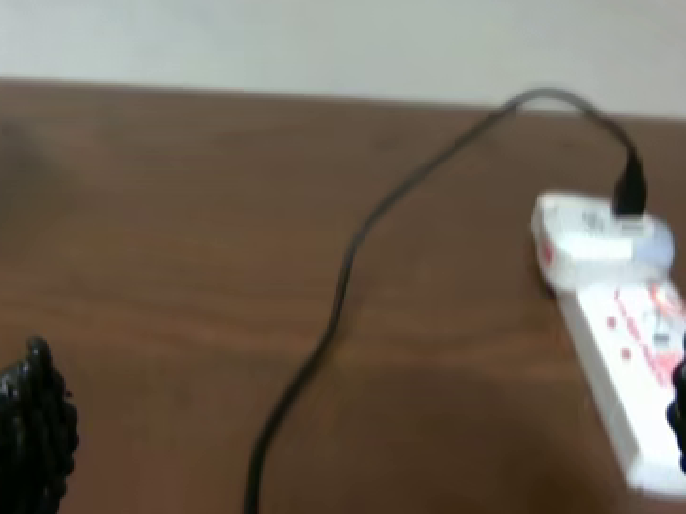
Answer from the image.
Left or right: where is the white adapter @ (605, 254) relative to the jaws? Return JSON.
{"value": "right"}
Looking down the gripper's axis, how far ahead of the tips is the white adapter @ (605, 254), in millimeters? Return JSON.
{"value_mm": 217}
